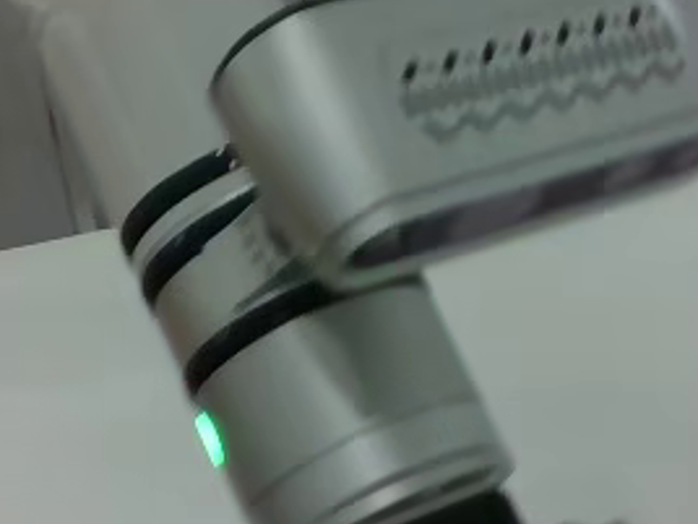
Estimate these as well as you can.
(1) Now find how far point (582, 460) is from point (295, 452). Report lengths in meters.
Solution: Point (295, 452) and point (582, 460) sit about 0.303 metres from each other.
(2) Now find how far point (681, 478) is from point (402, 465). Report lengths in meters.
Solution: Point (402, 465) and point (681, 478) sit about 0.298 metres from each other.
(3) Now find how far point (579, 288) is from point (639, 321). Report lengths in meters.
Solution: Point (639, 321) and point (579, 288) sit about 0.040 metres from each other.
